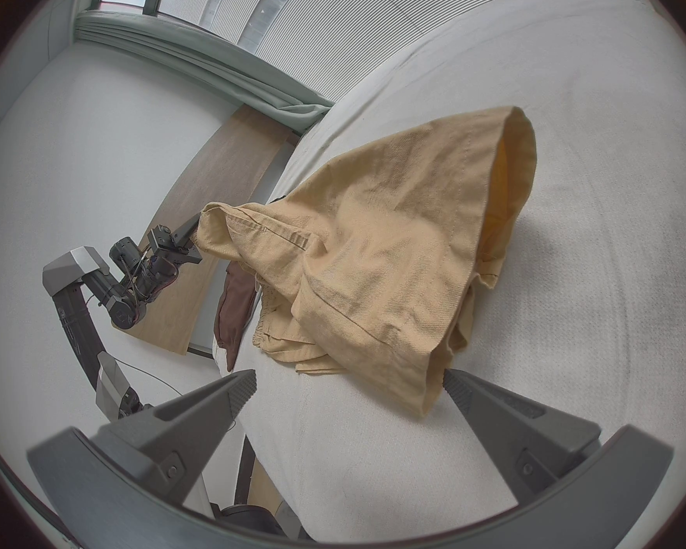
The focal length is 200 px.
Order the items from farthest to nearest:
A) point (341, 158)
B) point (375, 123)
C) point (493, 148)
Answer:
point (375, 123), point (341, 158), point (493, 148)

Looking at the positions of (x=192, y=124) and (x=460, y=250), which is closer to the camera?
(x=460, y=250)

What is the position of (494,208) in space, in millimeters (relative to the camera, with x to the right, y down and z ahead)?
(84, -36, 91)

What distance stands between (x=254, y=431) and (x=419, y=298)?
352mm

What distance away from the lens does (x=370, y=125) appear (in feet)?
1.220

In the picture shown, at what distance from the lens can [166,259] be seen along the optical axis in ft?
0.926

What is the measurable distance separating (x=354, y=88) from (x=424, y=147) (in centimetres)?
111.1

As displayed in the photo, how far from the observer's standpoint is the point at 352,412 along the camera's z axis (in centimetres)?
15.3

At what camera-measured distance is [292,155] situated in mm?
1054

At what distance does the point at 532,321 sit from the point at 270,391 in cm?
31.9

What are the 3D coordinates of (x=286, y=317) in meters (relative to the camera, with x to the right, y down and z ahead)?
(-0.085, 0.065, 0.296)

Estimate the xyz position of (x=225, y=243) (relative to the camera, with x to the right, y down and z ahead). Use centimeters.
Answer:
(-18.4, -4.8, 28.6)

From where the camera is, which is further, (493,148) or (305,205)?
(305,205)

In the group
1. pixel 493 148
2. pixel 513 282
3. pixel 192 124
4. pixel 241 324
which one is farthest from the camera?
pixel 192 124

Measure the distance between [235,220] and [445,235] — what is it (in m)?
0.270

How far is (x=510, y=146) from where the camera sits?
2.66 inches

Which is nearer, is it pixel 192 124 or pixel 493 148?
pixel 493 148

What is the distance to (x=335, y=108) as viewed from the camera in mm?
867

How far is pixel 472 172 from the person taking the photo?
7.4 cm

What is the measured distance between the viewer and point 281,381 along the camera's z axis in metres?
0.258

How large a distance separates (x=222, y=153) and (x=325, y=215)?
1125 mm

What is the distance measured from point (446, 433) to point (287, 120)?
1.475m

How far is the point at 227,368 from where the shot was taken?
1.534ft
